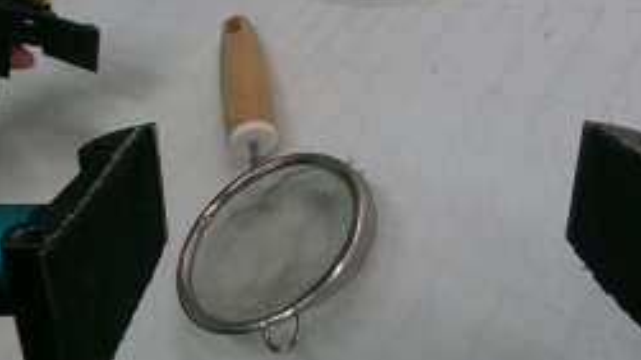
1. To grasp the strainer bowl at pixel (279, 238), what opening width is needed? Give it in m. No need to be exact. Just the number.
0.07
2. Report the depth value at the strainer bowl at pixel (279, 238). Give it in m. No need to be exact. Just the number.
0.20
